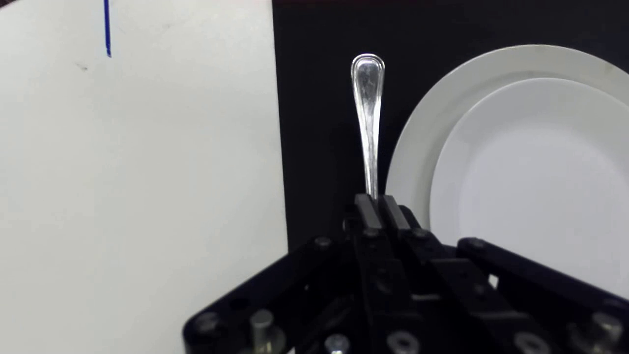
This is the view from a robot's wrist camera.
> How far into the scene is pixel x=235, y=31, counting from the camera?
Its depth is about 8.7 inches.
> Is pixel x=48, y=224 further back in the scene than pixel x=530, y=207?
No
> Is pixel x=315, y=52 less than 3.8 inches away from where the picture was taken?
No
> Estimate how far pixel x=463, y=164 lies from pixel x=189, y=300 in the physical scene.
Somewhere around 7.4 inches.
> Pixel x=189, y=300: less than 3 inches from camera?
No
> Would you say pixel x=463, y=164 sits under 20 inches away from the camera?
Yes
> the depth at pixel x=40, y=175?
Somewhere near 7.6 inches.
